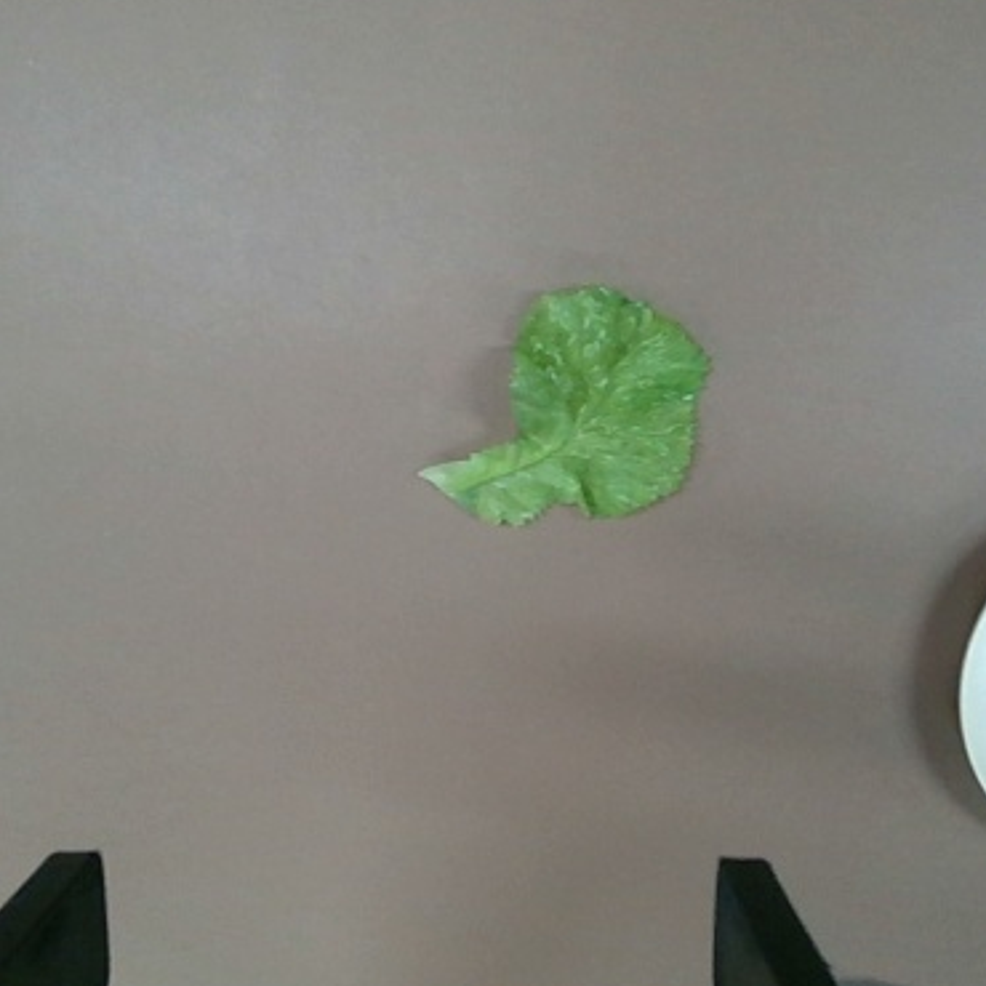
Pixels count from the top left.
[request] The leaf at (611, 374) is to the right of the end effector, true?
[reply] yes
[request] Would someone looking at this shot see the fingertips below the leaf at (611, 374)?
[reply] yes
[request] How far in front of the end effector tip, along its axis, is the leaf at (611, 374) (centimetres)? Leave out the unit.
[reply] 42.4
